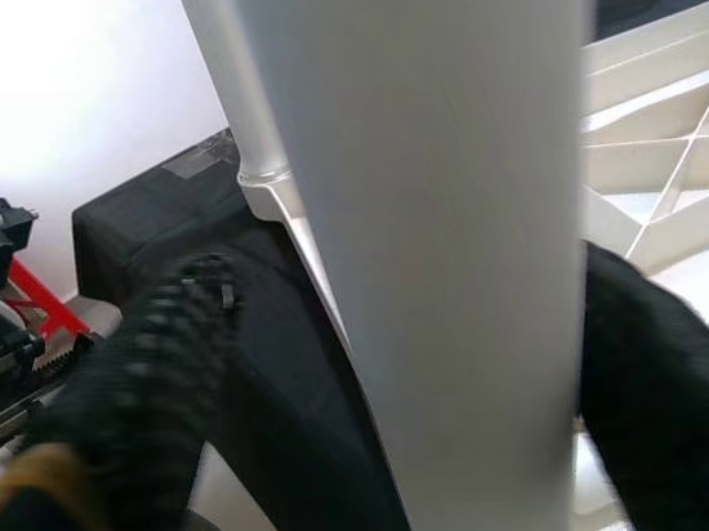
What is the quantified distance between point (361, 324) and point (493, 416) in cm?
2.2

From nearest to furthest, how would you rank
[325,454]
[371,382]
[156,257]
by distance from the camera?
1. [371,382]
2. [325,454]
3. [156,257]

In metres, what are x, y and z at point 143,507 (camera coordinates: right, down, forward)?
(-0.025, 0.029, 0.062)

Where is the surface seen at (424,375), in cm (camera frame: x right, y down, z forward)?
(0.9, 1.4, 6.8)

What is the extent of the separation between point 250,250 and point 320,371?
137 millimetres

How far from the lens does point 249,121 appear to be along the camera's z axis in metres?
0.36

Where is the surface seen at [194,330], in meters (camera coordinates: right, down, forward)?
(-0.024, 0.010, 0.076)

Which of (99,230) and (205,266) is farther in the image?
(99,230)

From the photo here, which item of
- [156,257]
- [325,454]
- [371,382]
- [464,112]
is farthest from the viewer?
[156,257]

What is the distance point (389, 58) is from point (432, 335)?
0.105 ft

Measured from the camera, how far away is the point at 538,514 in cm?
8.4

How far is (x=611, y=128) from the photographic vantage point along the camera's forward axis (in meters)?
0.32

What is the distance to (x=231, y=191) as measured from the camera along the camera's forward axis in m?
0.47

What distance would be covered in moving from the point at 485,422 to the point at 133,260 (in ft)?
1.29

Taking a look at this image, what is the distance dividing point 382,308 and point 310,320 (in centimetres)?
25.4

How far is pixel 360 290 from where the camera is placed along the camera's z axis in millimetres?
64

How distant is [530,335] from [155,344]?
0.158 feet

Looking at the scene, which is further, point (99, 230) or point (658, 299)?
point (99, 230)

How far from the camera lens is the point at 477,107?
5.2cm

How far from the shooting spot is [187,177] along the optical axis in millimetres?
513

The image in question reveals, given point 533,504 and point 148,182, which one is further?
point 148,182

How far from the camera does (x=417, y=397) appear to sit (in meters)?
0.07

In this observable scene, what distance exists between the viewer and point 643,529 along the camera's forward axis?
0.222 feet
